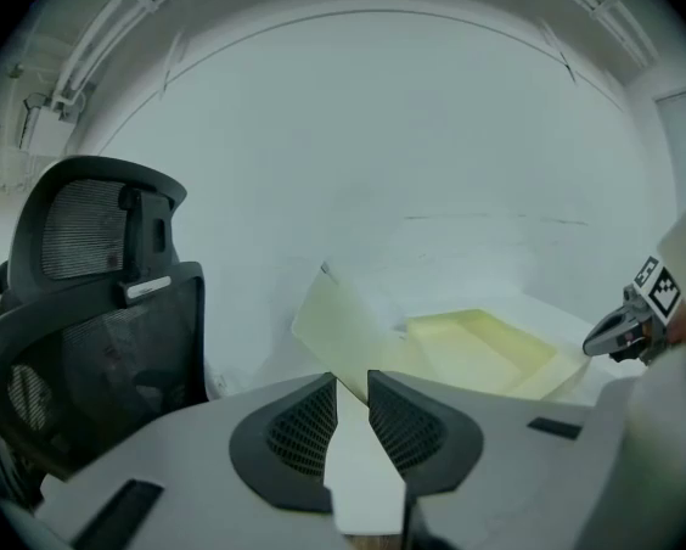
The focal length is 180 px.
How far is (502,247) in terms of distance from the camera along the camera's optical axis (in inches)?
22.14

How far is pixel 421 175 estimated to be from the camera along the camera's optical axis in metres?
0.560

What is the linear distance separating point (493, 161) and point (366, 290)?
2.290 feet

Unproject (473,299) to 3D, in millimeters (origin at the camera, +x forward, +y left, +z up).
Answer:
(586, -485, -90)

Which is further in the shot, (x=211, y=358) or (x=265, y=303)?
(x=211, y=358)

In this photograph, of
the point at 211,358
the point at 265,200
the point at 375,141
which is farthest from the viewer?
the point at 211,358

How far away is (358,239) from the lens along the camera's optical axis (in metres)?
0.622

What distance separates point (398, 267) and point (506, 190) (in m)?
0.533

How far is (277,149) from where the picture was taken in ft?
1.952

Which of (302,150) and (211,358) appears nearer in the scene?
(302,150)

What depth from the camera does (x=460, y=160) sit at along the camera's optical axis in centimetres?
52.9

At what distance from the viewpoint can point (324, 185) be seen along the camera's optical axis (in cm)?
60.3

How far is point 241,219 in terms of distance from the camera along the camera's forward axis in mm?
657

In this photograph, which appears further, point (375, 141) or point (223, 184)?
point (223, 184)

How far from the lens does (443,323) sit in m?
0.419

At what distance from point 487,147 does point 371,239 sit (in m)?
0.582

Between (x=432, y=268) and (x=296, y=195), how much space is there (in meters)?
0.548

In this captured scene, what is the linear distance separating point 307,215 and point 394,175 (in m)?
0.331

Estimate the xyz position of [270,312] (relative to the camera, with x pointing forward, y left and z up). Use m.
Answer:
(0.707, 0.292, -0.148)

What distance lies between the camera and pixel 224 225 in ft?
2.198

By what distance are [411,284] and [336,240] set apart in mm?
308

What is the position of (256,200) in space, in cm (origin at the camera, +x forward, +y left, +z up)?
(63.8, 32.8, 28.3)

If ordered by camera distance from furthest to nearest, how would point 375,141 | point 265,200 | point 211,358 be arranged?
point 211,358
point 265,200
point 375,141
